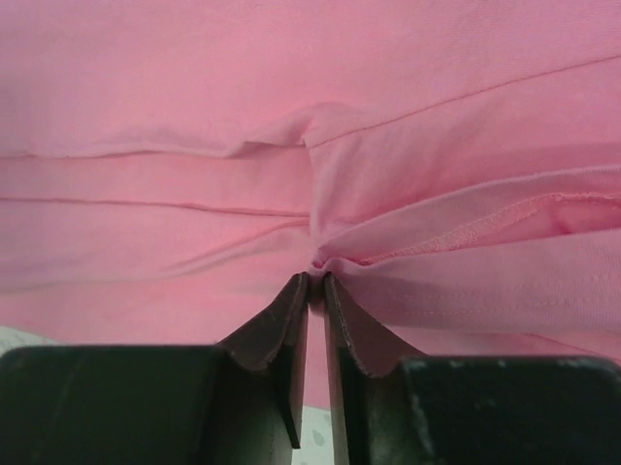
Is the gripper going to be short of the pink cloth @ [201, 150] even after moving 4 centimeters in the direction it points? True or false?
True
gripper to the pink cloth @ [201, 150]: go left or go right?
Left.
